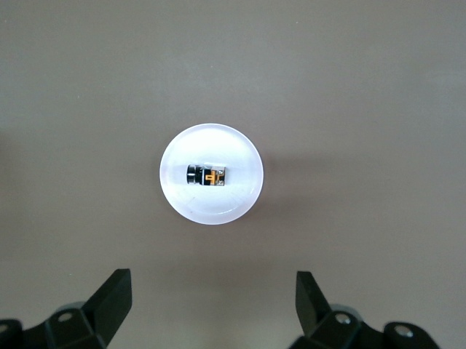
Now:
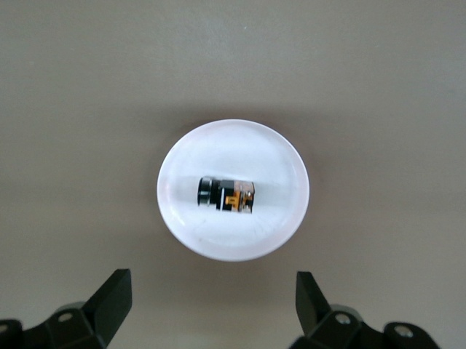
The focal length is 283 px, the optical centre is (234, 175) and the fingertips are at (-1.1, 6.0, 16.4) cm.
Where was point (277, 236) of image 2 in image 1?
[244, 205]
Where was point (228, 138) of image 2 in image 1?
[206, 137]
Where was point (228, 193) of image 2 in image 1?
[207, 173]
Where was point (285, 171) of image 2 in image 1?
[247, 159]
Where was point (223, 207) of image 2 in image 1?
[204, 182]
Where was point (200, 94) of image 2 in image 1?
[186, 109]
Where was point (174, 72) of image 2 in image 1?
[168, 96]
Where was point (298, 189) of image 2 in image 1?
[256, 170]
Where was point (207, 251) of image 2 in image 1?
[197, 219]
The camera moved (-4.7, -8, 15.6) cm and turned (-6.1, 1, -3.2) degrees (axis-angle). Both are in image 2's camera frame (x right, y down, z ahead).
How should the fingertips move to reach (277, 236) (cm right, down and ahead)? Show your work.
Match in image 1: (244, 205)
Lens distortion: small
With the camera's turn undone = (244, 205) rotated by (6.1, -1, 3.2) degrees = (238, 175)
Disparity in y = 175 − 236 = -61 px
Pixels from centre = 175 − 175 = 0 px
Depth = (focal length × move down − pixels from centre × move ahead) ÷ disparity = (283 × (-8) − 0 × 15.6) ÷ (-61) = (-2264 − 0) ÷ (-61) = -2264 ÷ (-61) = 37.1 cm
Right of the camera = (x − centre x) × depth ÷ focal length = (277 − 234) × 37.1 ÷ 283 = 5.6 cm
Down from the camera = (y − centre y) × depth ÷ focal length = (236 − 175) × 37.1 ÷ 283 = 8.0 cm
Offset = (right, down, depth) − fingertips = (5.6, 8.0, 37.1) − (-1.1, 6.0, 16.4) = (6.7, 2.0, 20.7) cm
Between the fingers? no
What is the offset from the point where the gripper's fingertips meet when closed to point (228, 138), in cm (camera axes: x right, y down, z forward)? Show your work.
Match in image 1: (206, 137)
Lens distortion: small
With the camera's turn undone = (206, 137) rotated by (6.1, -1, 3.2) degrees = (203, 104)
Disparity in y = 104 − 138 = -34 px
Pixels from centre = 104 − 175 = -71 px
Depth = (focal length × move down − pixels from centre × move ahead) ÷ disparity = (283 × (-8) − (-71) × 15.6) ÷ (-34) = (-2264 − (-1107.6)) ÷ (-34) = -1156.4 ÷ (-34) = 34.0 cm
Right of the camera = (x − centre x) × depth ÷ focal length = (228 − 234) × 34.0 ÷ 283 = -0.7 cm
Down from the camera = (y − centre y) × depth ÷ focal length = (138 − 175) × 34.0 ÷ 283 = -4.4 cm
Offset = (right, down, depth) − fingertips = (-0.7, -4.4, 34.0) − (-1.1, 6.0, 16.4) = (0.4, -10.4, 17.6) cm
Between the fingers? no
